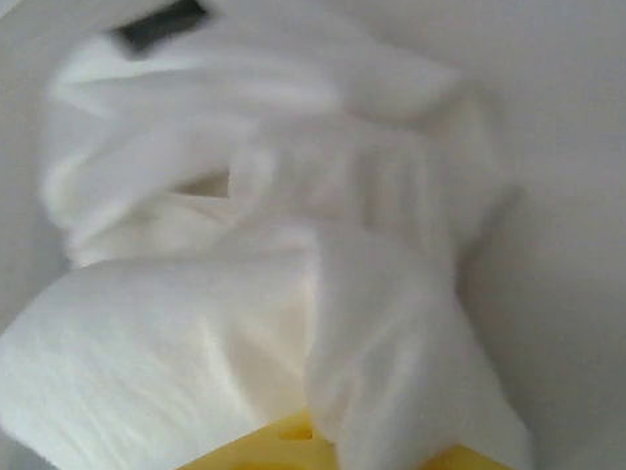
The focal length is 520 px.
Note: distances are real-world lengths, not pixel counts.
Query: Can you estimate how far the spot at pixel x=102, y=53 is from the spot at pixel x=106, y=11?
Result: 10.6 inches
Query: For the spot at pixel x=106, y=11 and the spot at pixel x=102, y=53, whose distance to the camera is larger?
Result: The spot at pixel x=106, y=11
Query: Tell me how far it is between the spot at pixel x=49, y=278 and the spot at pixel x=458, y=156.
Result: 14.6 inches
